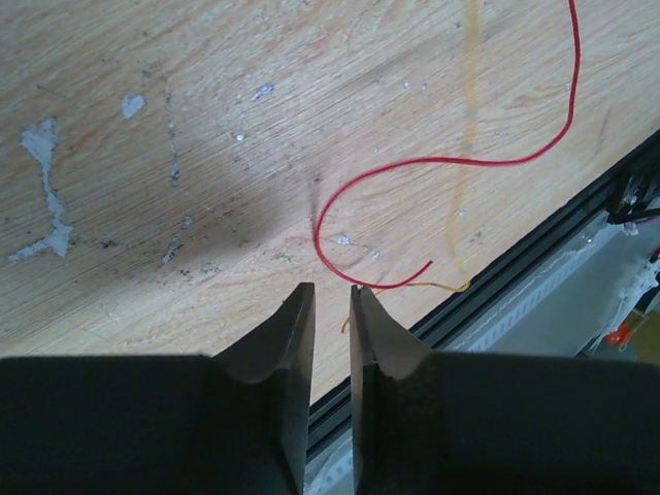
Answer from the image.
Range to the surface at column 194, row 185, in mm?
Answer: 132 mm
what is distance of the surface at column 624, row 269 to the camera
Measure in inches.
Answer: 23.8 in
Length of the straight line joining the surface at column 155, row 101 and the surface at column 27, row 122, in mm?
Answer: 31 mm
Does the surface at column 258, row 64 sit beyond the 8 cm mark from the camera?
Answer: yes
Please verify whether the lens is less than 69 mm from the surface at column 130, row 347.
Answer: no
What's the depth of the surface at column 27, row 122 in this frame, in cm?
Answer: 9.7 cm
